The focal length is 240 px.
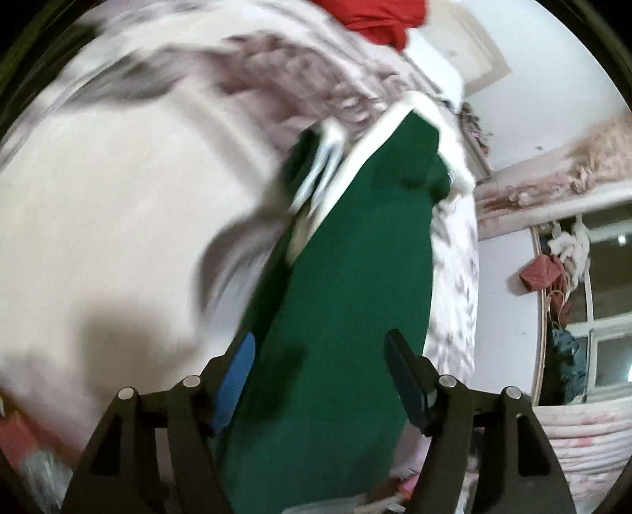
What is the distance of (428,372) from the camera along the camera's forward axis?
0.080 meters

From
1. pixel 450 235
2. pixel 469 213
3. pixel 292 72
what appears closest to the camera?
pixel 292 72

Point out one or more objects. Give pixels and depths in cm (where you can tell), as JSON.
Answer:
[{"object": "red cloth", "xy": [375, 19]}, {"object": "striped cuff", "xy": [320, 174]}, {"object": "green sweater", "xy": [355, 300]}, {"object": "blurred blanket", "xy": [118, 206], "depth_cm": 15.2}]

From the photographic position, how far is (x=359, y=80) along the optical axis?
18.45 inches

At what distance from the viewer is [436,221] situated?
1.714 feet

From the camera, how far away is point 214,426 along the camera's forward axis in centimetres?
6.1

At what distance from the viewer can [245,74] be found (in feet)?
0.835

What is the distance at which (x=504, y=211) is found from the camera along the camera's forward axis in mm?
1215

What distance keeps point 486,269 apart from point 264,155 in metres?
1.625

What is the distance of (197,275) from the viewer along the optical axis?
7.63 inches

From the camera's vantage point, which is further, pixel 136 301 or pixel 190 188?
pixel 190 188

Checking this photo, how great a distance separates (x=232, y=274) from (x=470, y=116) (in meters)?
1.881

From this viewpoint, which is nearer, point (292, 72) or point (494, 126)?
point (292, 72)

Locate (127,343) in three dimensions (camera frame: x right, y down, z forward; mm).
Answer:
(-157, 61, 144)

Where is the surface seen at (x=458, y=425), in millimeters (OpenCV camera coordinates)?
(41, 46, 51)

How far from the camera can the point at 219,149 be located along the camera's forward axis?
220 mm

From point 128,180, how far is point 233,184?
0.110 metres

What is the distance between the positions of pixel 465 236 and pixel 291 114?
65.1cm
